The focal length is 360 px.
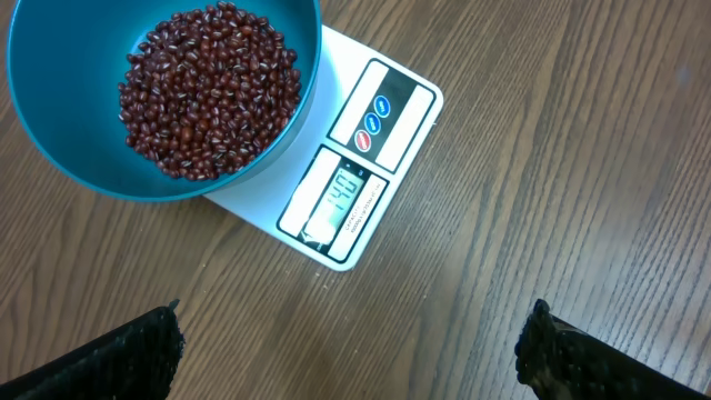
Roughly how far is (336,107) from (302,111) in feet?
0.25

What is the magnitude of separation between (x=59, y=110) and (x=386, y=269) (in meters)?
0.22

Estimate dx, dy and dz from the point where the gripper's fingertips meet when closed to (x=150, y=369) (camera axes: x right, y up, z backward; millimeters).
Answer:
(-47, -6, 12)

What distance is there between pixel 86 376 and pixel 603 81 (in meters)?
0.33

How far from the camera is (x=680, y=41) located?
10.54 inches

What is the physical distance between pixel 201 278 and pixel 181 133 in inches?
4.31

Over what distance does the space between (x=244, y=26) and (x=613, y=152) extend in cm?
27.3

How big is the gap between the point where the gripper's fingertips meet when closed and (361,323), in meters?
0.17

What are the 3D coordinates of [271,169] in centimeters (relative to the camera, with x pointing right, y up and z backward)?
(-6.1, 2.3, -25.7)

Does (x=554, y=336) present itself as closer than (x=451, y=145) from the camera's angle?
Yes

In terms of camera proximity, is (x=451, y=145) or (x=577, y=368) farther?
(x=451, y=145)

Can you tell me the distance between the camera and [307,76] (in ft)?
0.76

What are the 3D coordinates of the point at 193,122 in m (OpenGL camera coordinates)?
(-0.102, 0.049, -0.224)

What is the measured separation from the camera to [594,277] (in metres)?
0.25

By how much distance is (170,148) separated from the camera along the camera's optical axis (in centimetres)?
22.5

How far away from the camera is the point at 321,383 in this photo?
0.26m

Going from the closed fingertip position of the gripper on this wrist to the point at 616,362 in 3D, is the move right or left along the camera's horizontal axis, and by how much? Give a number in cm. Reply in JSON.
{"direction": "right", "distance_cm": 4.9}

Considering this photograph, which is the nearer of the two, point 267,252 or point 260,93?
point 260,93

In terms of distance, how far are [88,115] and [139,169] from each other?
44mm

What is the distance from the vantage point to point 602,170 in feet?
0.86

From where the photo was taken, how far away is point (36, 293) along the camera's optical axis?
275 mm

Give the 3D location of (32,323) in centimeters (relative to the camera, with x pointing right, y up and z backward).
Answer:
(-24.8, -9.3, -27.2)

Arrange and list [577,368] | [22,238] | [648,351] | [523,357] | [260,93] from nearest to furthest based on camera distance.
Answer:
[577,368]
[523,357]
[260,93]
[648,351]
[22,238]

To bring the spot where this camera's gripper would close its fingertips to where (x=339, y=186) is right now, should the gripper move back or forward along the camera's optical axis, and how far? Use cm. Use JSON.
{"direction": "forward", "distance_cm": 15.9}

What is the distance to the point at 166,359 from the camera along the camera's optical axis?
90 millimetres

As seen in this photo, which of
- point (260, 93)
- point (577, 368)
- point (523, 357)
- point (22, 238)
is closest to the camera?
point (577, 368)

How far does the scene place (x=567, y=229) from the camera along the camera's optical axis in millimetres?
258
